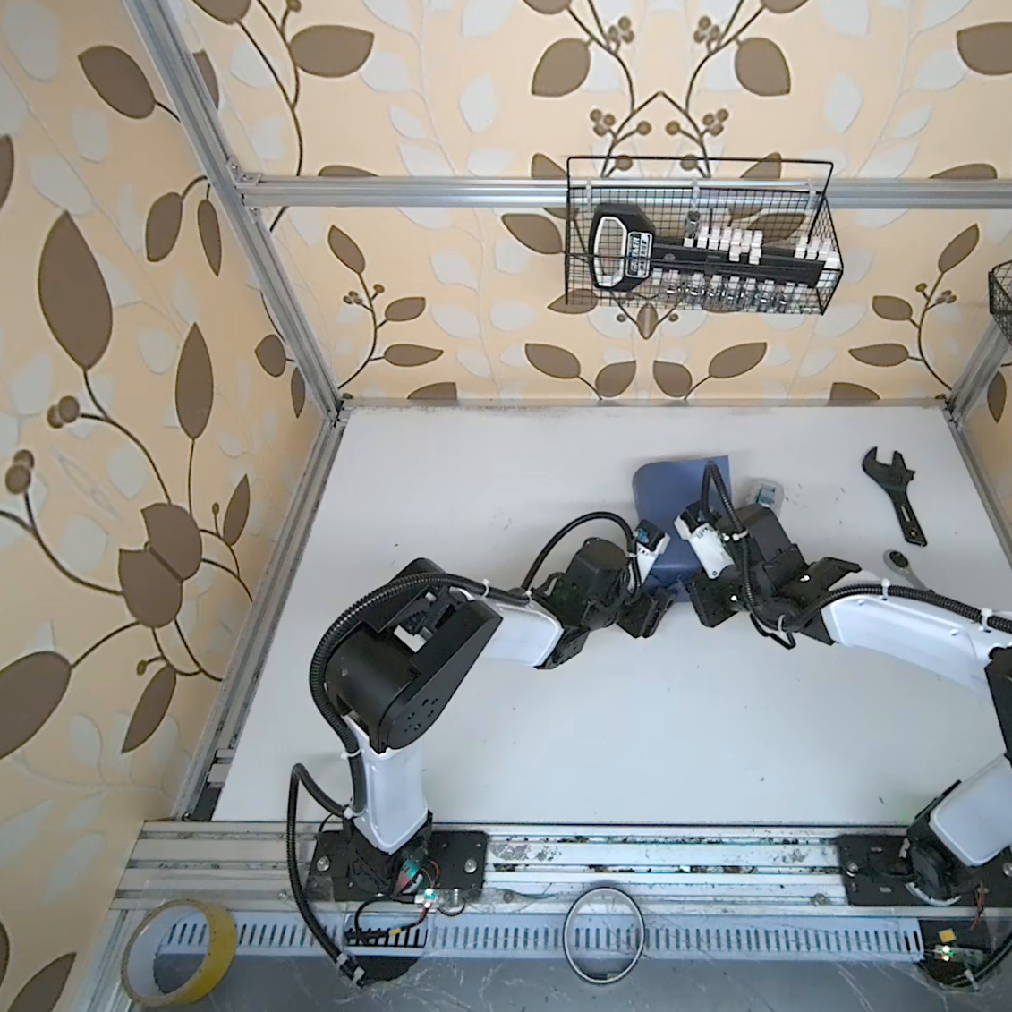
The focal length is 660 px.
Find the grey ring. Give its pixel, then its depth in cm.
(564, 927), 72.0 cm
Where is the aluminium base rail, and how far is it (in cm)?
(182, 892), 73.3 cm
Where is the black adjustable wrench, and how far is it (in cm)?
(895, 476), 110.7 cm
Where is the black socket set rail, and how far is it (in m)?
(626, 250), 0.851 m
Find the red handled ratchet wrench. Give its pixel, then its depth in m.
(893, 557), 1.003 m
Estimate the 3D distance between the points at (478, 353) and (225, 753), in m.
0.71
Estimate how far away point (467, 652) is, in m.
0.51
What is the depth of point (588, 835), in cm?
78.5
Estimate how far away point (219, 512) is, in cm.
93.8
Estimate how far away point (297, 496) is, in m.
1.16
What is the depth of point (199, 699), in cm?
82.5
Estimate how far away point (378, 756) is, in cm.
51.4
